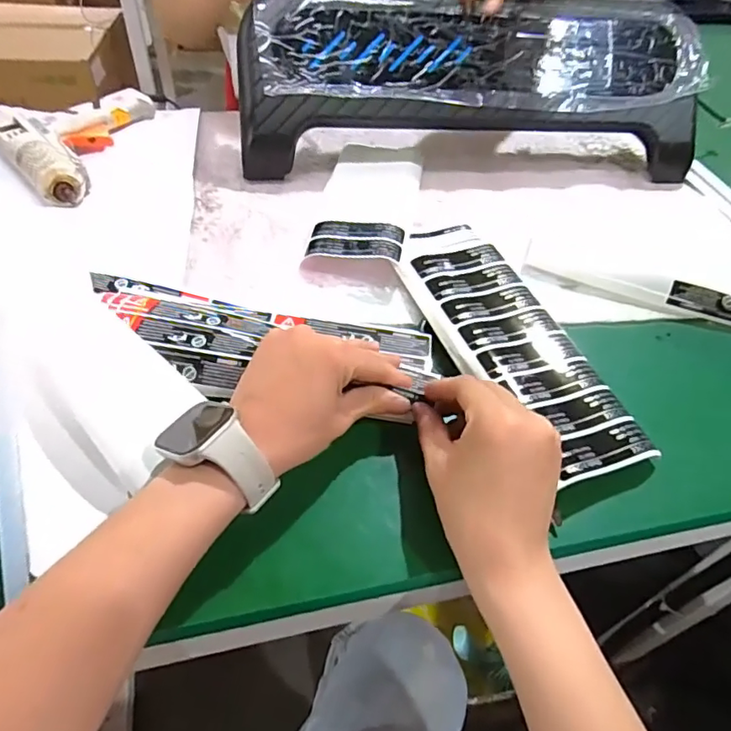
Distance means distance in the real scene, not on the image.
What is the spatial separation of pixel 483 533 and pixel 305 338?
145 millimetres

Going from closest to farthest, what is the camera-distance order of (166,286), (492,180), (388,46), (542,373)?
(542,373) → (166,286) → (388,46) → (492,180)

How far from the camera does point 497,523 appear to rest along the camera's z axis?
0.906 ft

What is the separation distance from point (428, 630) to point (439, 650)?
1.8 centimetres

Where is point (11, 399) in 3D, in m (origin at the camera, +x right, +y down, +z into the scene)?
(-0.199, 0.019, 0.309)

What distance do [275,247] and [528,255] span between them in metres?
0.228

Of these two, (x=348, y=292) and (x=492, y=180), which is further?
(x=492, y=180)

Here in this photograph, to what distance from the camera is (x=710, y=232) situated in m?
0.559

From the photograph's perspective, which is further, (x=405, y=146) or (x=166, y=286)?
(x=405, y=146)

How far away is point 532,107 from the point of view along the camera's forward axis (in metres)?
0.560

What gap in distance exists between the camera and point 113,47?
164.9cm

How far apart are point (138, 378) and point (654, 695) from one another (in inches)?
43.53

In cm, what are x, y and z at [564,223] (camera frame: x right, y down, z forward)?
(19.6, -14.0, 54.1)

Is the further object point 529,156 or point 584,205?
point 529,156

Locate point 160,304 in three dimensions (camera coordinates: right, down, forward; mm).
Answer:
(-155, -46, 413)

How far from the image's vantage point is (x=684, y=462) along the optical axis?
1.437 feet

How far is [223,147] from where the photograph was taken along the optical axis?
593 millimetres

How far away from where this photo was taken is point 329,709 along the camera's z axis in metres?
0.457

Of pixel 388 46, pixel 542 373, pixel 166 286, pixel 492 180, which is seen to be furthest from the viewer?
pixel 492 180

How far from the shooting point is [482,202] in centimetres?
55.5

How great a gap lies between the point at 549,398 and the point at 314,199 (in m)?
0.299

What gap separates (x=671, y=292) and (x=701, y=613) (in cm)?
42.7

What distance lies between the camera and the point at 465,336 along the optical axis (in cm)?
41.0
